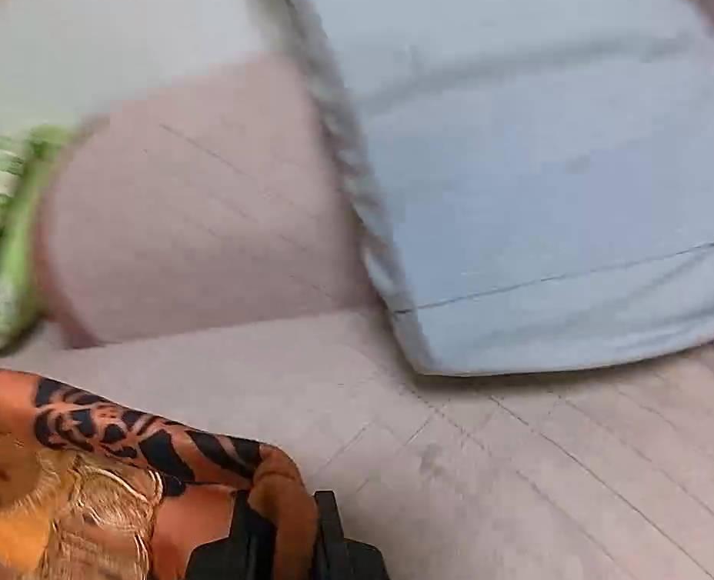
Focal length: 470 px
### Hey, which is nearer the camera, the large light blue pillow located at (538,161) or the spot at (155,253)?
Going with the large light blue pillow located at (538,161).

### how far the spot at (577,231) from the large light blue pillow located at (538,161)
4.4 cm or so.

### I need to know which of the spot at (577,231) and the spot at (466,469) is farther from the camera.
The spot at (466,469).

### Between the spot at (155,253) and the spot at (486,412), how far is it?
About 36.1 cm, straight-line.

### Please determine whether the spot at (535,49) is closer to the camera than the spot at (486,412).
Yep

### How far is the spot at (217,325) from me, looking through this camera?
About 49.1 cm.

